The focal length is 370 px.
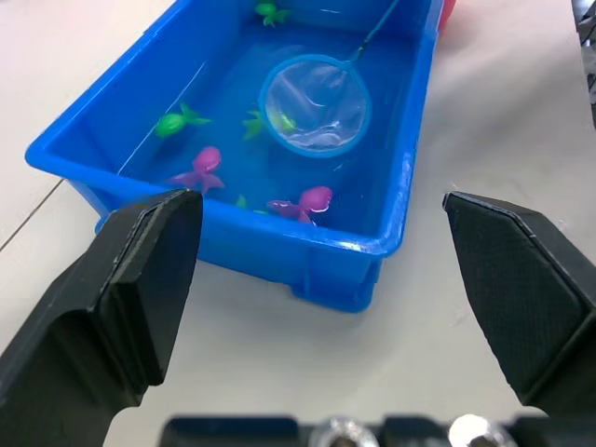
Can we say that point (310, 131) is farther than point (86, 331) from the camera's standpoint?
Yes

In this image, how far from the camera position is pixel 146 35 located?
23.8 cm

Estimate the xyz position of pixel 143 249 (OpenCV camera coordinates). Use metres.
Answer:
(-0.026, 0.005, 0.063)

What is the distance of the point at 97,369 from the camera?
0.058m

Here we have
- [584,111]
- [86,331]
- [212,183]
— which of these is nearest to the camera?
[86,331]

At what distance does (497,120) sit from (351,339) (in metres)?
0.233

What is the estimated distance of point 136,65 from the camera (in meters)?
0.229

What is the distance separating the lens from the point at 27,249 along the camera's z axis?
0.237 m

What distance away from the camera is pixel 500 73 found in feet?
1.126

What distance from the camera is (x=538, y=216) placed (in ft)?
0.239

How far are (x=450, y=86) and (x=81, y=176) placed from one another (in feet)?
1.005

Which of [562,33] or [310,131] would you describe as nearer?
[310,131]

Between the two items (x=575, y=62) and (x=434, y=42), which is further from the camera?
(x=575, y=62)

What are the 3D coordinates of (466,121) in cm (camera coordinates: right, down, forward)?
(14.4, -8.5, 30.5)

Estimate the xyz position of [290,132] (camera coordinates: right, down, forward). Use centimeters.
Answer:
(-0.4, -6.0, 24.7)

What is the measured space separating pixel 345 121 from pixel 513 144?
0.488 feet

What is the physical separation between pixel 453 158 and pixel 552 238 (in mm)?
231

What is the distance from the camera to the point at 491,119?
1.013 ft

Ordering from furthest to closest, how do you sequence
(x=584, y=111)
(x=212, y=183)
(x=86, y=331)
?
(x=584, y=111), (x=212, y=183), (x=86, y=331)

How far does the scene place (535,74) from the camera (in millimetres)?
343

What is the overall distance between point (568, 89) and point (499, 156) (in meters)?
0.122

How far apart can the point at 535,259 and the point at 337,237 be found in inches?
3.88

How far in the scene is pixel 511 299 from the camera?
0.070m
